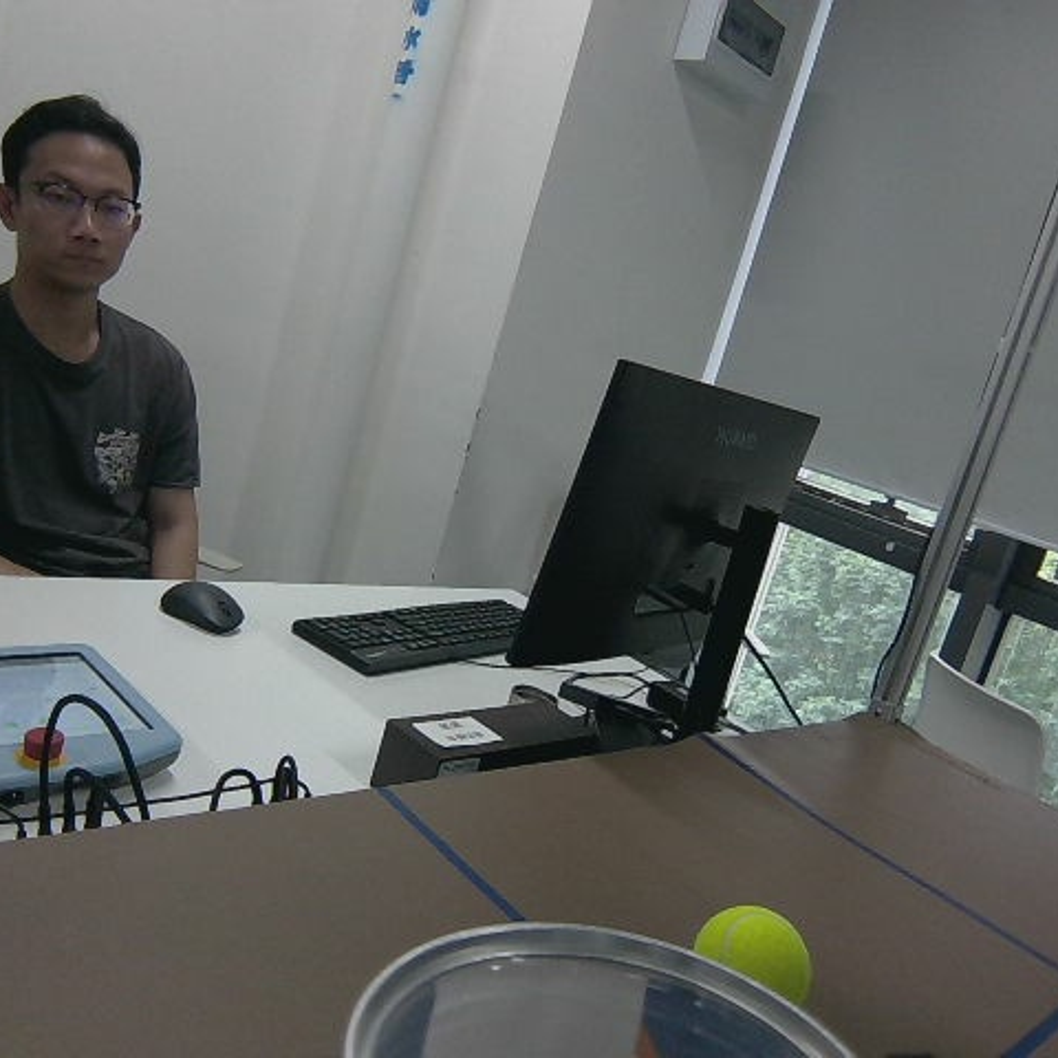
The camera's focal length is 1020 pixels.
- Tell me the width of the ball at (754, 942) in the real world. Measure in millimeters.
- I'd put it at 39 millimeters.
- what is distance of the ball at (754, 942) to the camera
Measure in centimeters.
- About 59 centimeters.
